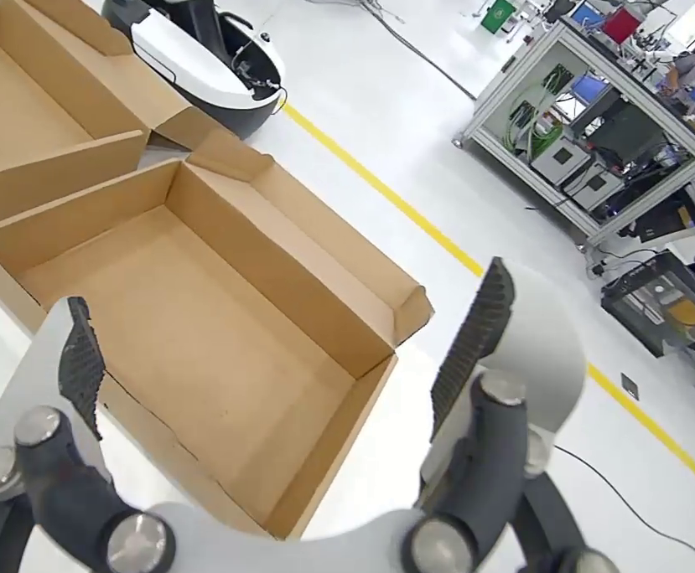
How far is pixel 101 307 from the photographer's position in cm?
34.7

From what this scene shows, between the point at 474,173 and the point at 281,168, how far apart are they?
7.845ft

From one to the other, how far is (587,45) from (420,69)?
4.270 feet

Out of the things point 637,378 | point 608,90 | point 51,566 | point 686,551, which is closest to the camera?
point 51,566

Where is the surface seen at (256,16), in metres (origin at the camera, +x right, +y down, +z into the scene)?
(-0.626, -1.801, 2.541)

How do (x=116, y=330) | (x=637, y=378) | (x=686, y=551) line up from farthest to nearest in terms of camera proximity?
1. (x=637, y=378)
2. (x=686, y=551)
3. (x=116, y=330)

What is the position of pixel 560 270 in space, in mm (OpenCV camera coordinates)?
(1286, -94, 2626)

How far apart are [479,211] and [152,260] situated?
7.729ft

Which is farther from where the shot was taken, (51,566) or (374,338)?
(374,338)

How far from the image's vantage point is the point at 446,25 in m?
4.37

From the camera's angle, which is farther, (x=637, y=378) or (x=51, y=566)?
(x=637, y=378)

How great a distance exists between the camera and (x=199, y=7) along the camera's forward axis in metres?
1.43

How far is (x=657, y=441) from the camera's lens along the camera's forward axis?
2139mm

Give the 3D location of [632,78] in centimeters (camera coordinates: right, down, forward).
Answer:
(168.4, -123.2, 247.0)

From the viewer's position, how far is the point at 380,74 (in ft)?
9.61

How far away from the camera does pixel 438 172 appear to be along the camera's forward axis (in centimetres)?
252.5

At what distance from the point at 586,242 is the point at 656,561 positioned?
1982 mm

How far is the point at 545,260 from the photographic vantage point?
8.507ft

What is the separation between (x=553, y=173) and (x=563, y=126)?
33.3cm

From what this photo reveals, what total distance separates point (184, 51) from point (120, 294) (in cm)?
135.9

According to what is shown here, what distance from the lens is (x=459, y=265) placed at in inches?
81.92

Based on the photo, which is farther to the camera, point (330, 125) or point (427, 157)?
point (427, 157)

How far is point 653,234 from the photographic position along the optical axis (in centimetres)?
284.4
